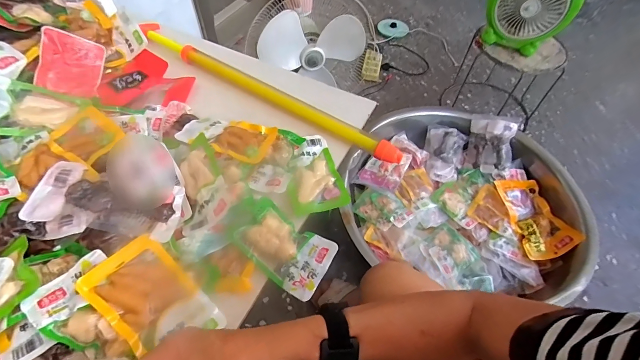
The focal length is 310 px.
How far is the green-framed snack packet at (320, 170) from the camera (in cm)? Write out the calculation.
Endpoints: (318, 135), (318, 212)
Actual size ≈ 11.6 cm
Apparent size = 212 - 135 = 77 px
Depth = focal length · actual size / apparent size = 310 · 11.6 / 77 = 46.7 cm
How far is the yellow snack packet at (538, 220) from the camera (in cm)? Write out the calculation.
Endpoints: (496, 180), (563, 254)
Actual size ≈ 27.0 cm
Apparent size = √((563 - 496)² + (254 - 180)²) = 100 px
Depth = focal length · actual size / apparent size = 310 · 27.0 / 100 = 83.7 cm
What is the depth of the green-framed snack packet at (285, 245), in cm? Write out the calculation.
Endpoints: (236, 231), (318, 285)
Actual size ≈ 12.2 cm
Apparent size = √((318 - 236)² + (285 - 231)²) = 98 px
Depth = focal length · actual size / apparent size = 310 · 12.2 / 98 = 38.6 cm
